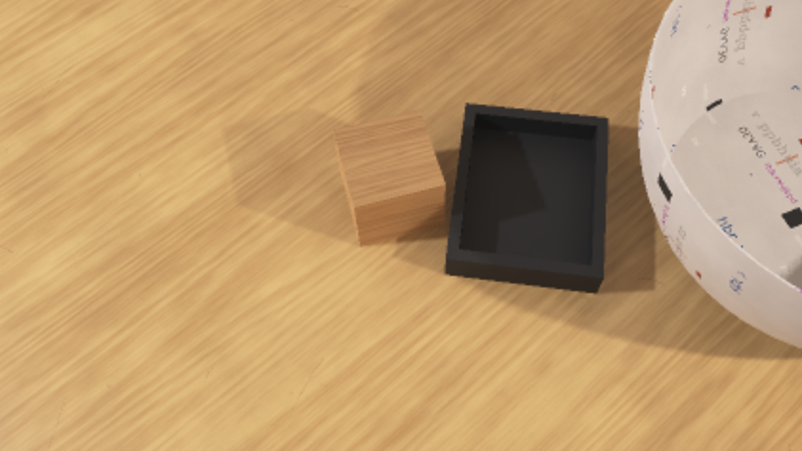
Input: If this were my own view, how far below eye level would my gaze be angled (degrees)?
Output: Around 64 degrees.
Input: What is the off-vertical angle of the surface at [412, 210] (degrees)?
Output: Around 0 degrees.
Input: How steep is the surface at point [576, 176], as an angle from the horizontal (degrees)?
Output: Around 0 degrees.
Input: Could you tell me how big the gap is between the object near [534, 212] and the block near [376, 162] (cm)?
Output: Around 0.4 cm.
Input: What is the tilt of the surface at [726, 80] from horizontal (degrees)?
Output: Around 61 degrees.
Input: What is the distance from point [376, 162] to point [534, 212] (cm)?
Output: Around 10.4 cm.
